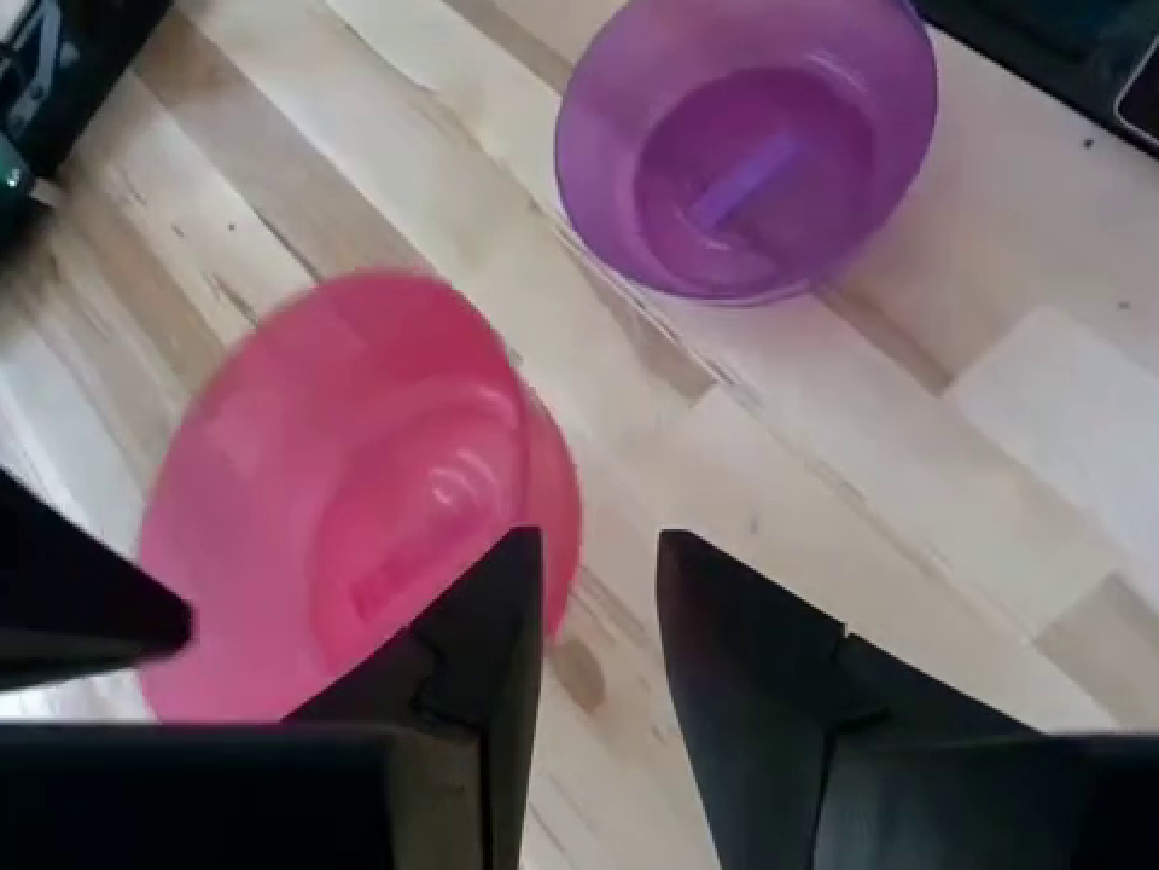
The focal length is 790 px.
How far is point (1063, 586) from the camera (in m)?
0.23
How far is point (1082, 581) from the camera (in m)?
0.23
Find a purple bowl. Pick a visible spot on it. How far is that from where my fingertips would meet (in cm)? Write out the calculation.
Where the fingertips would meet: pixel (608, 581), depth ≈ 11.0 cm
Purple bowl: pixel (747, 122), depth ≈ 29.1 cm
Forward = object depth − fingertip depth = 29.1 − 11.0 = 18.1 cm
Right of the fingertips ≈ 6.9 cm
Down from the fingertips ≈ -13.9 cm
Straight-line distance = √(forward² + right² + down²) = √(18.1² + 6.9² + (-13.9)²) = 23.8 cm
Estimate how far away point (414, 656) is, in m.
0.07
